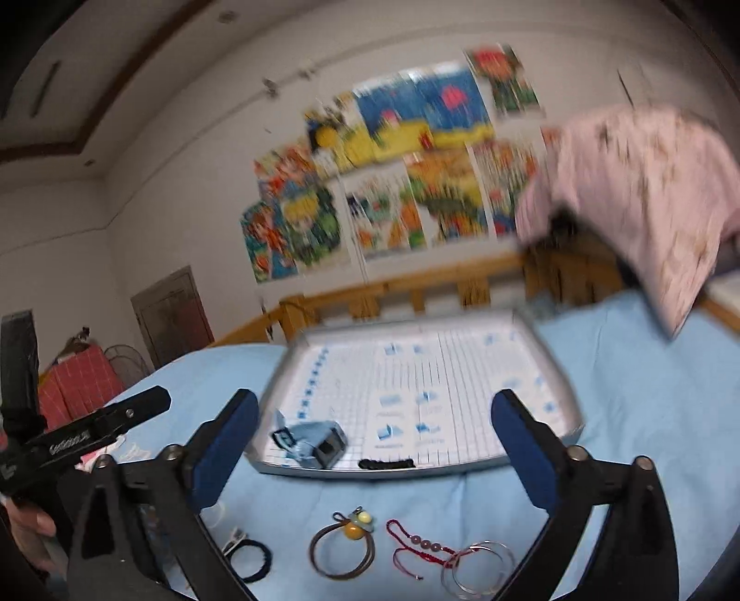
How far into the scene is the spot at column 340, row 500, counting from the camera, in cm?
Approximately 22.1 cm
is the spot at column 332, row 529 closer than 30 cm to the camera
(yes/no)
Yes
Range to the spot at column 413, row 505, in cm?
Approximately 20.0 cm
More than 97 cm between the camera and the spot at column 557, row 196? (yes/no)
No
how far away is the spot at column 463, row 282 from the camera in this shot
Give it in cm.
Approximately 103.8 cm
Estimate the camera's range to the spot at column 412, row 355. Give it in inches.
Approximately 15.3 in
